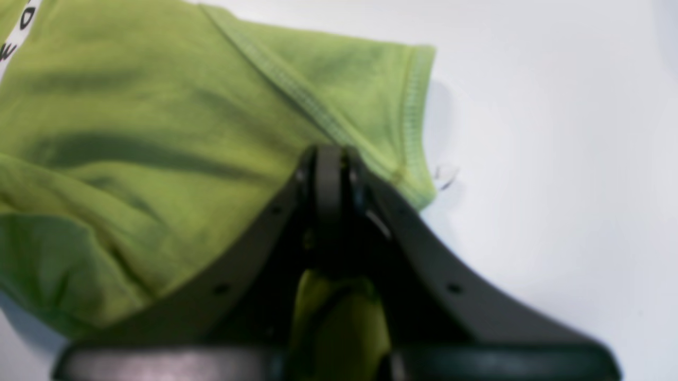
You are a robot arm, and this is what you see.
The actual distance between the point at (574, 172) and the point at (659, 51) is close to 2.9 inches.
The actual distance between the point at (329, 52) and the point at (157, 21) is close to 3.3 inches.
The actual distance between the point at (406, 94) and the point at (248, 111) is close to 2.7 inches.
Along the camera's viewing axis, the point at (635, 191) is 4.8 inches out.
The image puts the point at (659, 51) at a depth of 5.2 inches.
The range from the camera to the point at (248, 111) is 5.0 inches.
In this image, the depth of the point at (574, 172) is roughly 4.9 inches.
